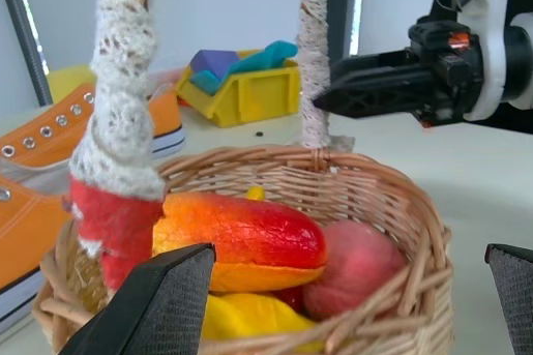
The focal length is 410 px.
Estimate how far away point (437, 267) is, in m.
0.169
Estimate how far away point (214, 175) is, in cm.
28.5
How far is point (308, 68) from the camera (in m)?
0.249
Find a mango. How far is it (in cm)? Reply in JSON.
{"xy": [269, 245], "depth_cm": 20.9}
